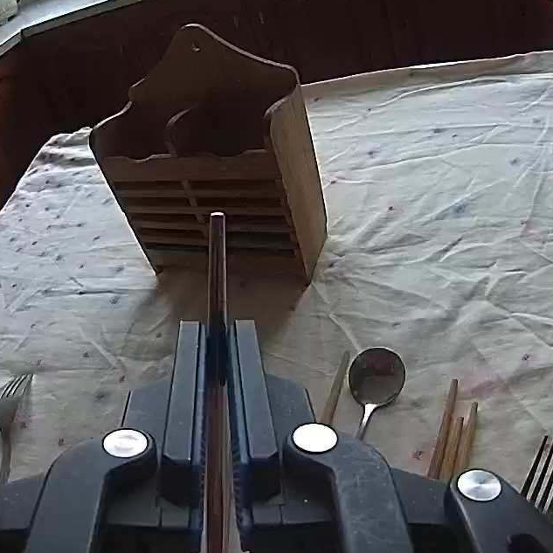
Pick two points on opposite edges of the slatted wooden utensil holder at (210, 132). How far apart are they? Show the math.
True span ≈ 17.9 cm
Opposite edges: (201, 268), (219, 37)
Apparent span = sqrt((219 - 201)^2 + (268 - 37)^2) = 232 px
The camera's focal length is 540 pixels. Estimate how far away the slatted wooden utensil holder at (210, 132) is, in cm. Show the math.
Distance = focal length * true span / apparent span = 540 * 17.9 / 232 = 41.7 cm
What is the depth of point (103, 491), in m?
0.067
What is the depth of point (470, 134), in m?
0.477
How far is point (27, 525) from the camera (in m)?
0.062
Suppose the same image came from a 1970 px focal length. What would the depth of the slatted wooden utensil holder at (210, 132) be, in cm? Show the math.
Distance = focal length * true span / apparent span = 1970 * 17.9 / 232 = 152.0 cm
